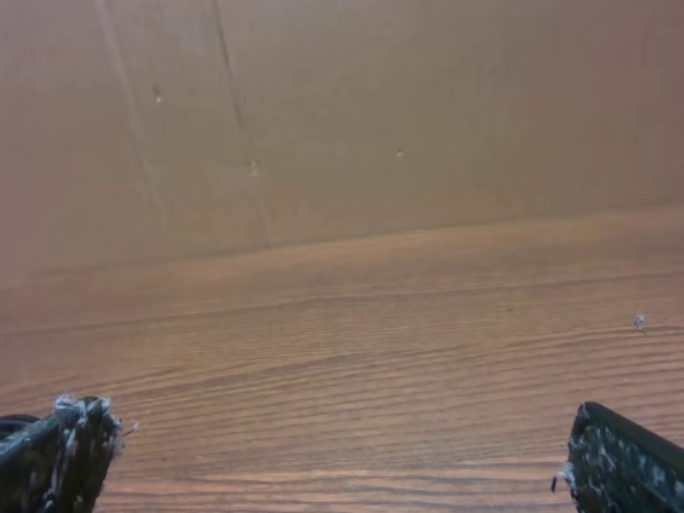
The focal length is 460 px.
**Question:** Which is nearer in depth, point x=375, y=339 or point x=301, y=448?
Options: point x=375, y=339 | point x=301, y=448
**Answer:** point x=301, y=448

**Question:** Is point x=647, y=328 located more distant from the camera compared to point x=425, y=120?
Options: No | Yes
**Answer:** No

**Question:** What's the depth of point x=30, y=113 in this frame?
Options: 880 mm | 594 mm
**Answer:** 594 mm

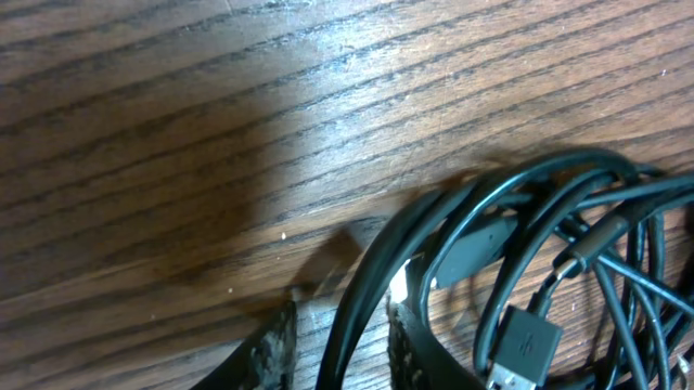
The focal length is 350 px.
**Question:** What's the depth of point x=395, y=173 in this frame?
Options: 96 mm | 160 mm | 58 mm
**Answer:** 96 mm

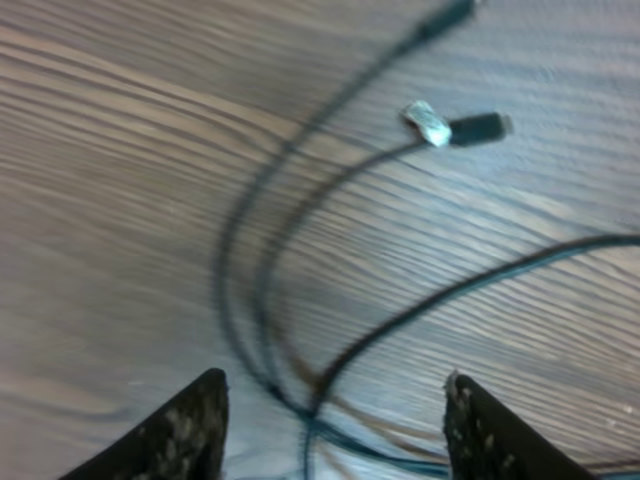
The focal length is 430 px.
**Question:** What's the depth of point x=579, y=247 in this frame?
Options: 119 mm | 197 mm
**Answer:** 197 mm

